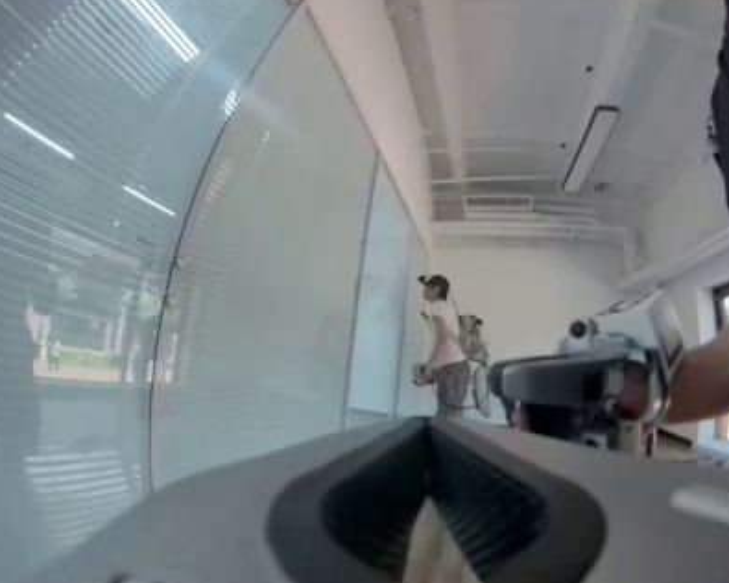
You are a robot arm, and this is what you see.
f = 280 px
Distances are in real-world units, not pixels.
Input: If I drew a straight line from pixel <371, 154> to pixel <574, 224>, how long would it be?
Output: 2.89 metres
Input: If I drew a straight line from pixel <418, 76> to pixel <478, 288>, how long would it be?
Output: 2.59 metres
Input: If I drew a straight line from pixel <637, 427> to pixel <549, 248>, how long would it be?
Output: 3.87 metres
